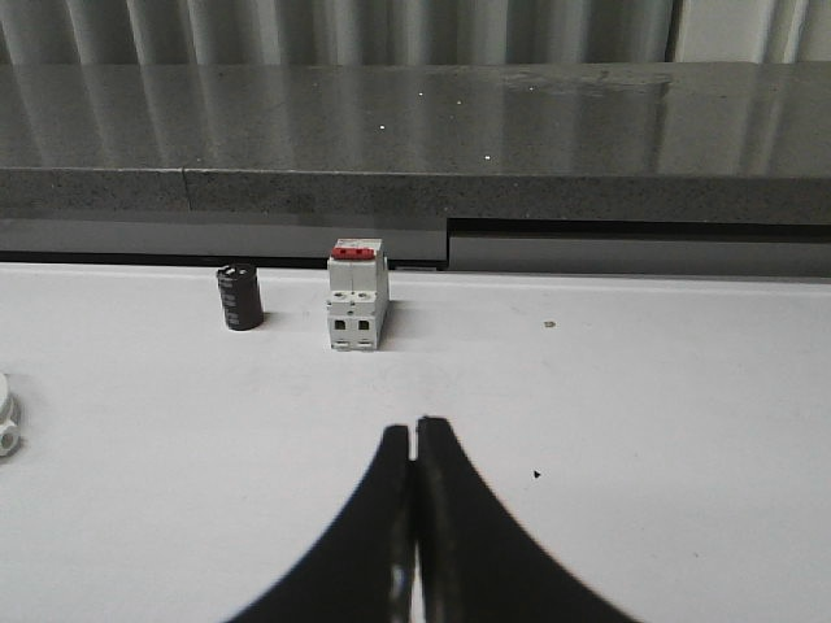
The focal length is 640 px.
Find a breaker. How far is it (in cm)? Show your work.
Pixel: (359, 278)
Endpoints: (357, 239), (357, 349)
Size in the image = 349 - 239 = 110 px
Physical size ~ 8.2 cm
Depth = focal length * physical size / size in the image = 640 * 8.2 / 110 = 47.7 cm
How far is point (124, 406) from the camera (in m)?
0.424
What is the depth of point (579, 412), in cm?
40.7
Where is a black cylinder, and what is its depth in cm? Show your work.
Pixel: (238, 278)
Endpoints: (234, 263), (246, 330)
Size in the image = sqrt((246 - 234)**2 + (330 - 263)**2) = 68 px
Physical size ~ 5.3 cm
Depth = focal length * physical size / size in the image = 640 * 5.3 / 68 = 49.9 cm
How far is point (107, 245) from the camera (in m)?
0.617
